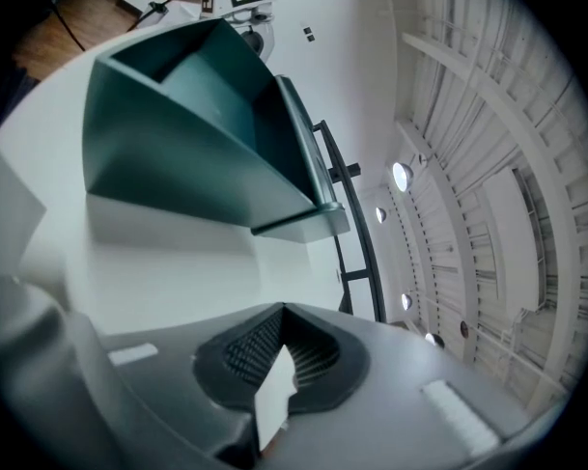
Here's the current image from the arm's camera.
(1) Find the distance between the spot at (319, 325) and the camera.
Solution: 7.6 cm.
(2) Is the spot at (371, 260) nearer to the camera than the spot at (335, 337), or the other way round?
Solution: The spot at (335, 337).
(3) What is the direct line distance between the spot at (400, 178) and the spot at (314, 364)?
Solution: 277.2 cm.
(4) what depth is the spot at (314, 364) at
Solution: 7.2 cm.
